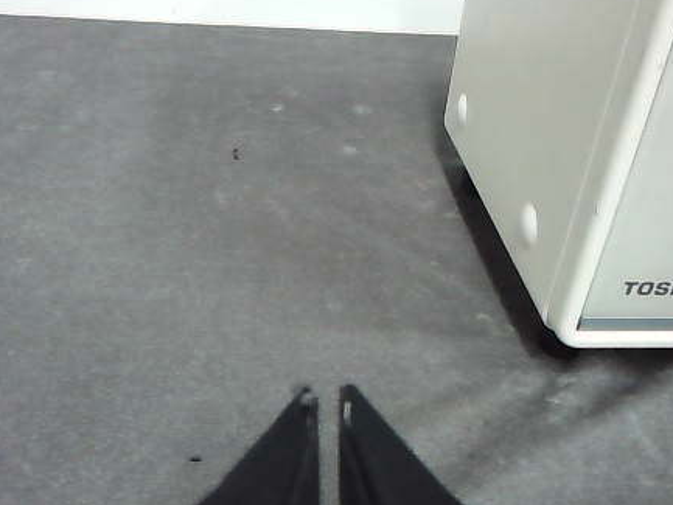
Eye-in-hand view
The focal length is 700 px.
Prompt: Which lies at the greater depth: pixel x=630, y=213 or pixel x=372, y=213?
Response: pixel x=372, y=213

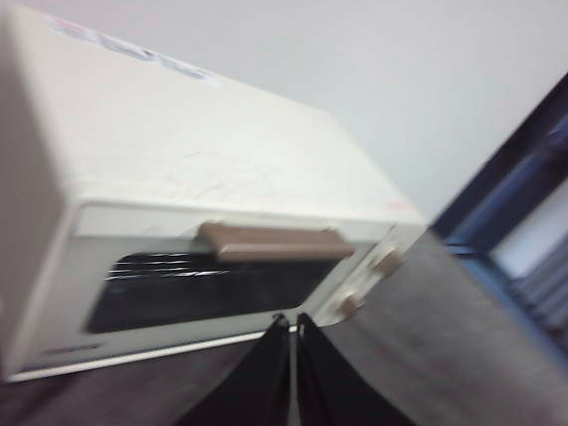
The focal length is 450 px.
Prompt: Which lies at the greater depth: pixel x=156, y=59 or pixel x=451, y=322?
Response: pixel x=451, y=322

